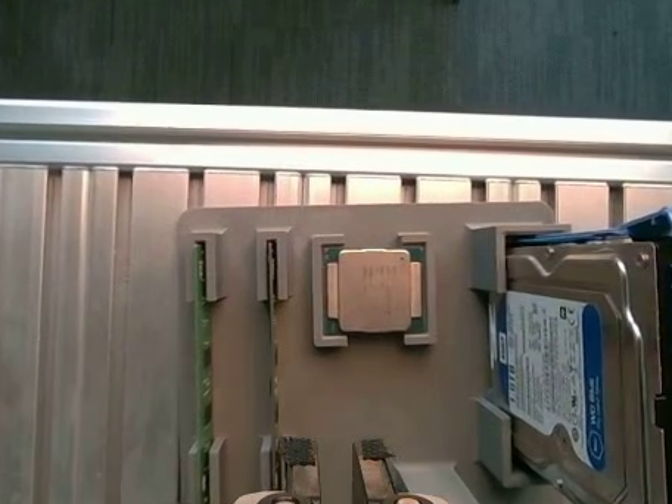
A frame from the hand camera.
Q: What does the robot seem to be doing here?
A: It seems to be handling or sorting computer parts placed in a holder.
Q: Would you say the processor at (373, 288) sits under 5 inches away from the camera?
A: No.
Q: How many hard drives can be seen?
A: There is one hard drive.
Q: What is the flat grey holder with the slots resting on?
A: A ridged metal surface
